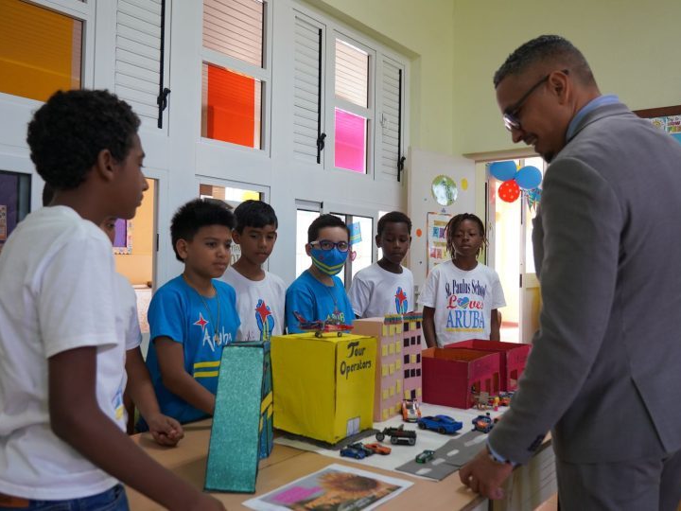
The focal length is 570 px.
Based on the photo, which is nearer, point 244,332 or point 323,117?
point 244,332

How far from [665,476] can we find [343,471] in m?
0.67

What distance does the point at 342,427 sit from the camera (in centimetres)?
151

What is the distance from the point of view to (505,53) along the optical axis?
201 inches

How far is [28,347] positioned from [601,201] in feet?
3.13

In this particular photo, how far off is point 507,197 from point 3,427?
17.3ft

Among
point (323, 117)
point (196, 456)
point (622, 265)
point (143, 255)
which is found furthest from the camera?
point (323, 117)

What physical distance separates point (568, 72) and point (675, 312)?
0.55m

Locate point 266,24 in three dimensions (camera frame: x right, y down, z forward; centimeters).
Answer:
(-49, -154, 381)

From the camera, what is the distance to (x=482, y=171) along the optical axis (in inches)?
225

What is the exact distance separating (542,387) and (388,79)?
4.28m

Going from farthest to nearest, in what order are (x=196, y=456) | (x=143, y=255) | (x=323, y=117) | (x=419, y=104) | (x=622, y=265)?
1. (x=419, y=104)
2. (x=323, y=117)
3. (x=143, y=255)
4. (x=196, y=456)
5. (x=622, y=265)

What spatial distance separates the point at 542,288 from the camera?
110cm

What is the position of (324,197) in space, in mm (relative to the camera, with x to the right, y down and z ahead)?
(-113, -428, 4187)

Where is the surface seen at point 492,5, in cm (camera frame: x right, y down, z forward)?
(141, -232, 524)

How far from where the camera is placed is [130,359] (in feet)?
5.49

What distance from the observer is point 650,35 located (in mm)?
4420

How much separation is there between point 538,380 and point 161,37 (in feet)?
9.43

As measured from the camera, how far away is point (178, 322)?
182 centimetres

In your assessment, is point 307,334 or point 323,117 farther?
point 323,117

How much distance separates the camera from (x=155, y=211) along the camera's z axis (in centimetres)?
314

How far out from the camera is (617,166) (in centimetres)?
103

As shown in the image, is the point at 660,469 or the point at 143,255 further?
the point at 143,255
